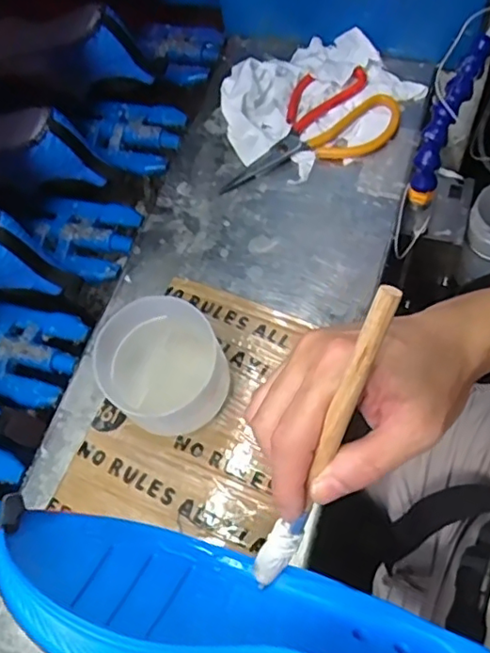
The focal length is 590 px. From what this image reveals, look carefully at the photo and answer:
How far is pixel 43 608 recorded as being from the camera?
257 millimetres

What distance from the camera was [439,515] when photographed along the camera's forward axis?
42.6 centimetres

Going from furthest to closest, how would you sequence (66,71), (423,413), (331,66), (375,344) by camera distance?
(66,71), (331,66), (423,413), (375,344)

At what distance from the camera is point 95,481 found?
0.469 m

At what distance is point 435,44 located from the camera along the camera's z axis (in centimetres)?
62.6

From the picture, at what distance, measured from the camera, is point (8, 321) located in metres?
0.608

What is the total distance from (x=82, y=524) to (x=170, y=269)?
283 millimetres

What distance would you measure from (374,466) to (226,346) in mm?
252

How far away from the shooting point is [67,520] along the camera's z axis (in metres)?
0.323

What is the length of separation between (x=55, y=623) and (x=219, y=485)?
0.682 feet

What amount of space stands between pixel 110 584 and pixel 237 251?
0.339 metres

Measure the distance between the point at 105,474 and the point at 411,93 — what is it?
19.25 inches

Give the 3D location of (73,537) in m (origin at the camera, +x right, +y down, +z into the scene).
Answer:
(-0.091, 0.113, 0.315)

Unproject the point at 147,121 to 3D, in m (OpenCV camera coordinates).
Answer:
(-0.114, -0.240, 0.701)

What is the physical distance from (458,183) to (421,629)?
0.480 m

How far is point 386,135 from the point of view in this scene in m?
0.585

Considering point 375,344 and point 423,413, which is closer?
point 375,344

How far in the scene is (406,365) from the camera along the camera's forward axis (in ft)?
0.898

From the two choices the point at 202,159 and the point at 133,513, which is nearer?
the point at 133,513

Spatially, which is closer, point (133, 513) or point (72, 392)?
point (133, 513)

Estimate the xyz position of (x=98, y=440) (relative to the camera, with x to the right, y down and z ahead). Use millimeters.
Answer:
(-120, 94, 485)

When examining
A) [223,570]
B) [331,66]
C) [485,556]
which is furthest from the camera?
[331,66]

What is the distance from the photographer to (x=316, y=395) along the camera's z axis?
0.266 metres
